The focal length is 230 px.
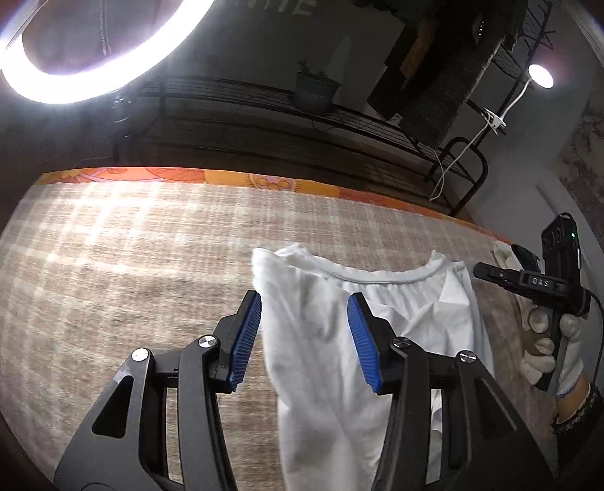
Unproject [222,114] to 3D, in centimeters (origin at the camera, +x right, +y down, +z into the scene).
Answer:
(-37.4, -57.4, 92.2)

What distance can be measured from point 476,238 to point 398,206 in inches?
7.33

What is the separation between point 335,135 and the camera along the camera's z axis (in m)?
1.083

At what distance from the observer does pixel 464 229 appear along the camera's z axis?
331 millimetres

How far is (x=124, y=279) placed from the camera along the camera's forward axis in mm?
137

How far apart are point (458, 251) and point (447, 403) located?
0.291 meters

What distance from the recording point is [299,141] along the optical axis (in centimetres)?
94.8

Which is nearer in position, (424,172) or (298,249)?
(298,249)

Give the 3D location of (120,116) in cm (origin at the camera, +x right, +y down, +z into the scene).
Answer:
(-22.3, -14.9, 18.8)

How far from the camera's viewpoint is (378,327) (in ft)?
0.291

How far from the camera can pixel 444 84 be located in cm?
46.1

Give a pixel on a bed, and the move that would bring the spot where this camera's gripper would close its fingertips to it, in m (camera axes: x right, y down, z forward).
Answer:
(113,264), offset (-0.151, -0.014, 0.009)

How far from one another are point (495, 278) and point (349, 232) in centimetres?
19.6

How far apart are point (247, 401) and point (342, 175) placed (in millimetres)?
877

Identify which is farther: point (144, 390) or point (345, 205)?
point (345, 205)

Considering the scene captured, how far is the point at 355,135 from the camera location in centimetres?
108.9

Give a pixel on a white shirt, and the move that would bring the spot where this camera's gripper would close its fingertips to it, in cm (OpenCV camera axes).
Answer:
[396, 310], offset (8.2, 2.8, 5.6)

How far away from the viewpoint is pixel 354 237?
0.758ft

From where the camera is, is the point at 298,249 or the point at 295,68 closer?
the point at 298,249
